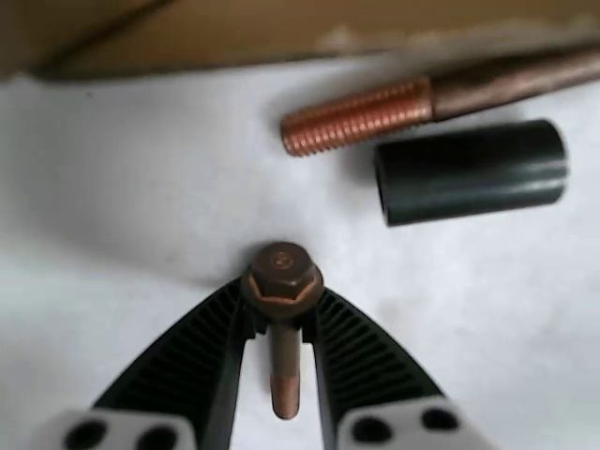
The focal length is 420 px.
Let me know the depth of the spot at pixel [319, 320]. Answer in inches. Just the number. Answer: 4.4
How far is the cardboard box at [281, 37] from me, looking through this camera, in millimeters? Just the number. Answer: 89
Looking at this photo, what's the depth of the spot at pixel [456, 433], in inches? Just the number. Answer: 2.8
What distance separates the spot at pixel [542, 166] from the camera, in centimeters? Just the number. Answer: 8.5
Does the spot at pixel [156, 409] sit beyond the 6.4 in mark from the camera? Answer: No.
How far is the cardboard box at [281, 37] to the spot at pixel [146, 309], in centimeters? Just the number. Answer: 9.1
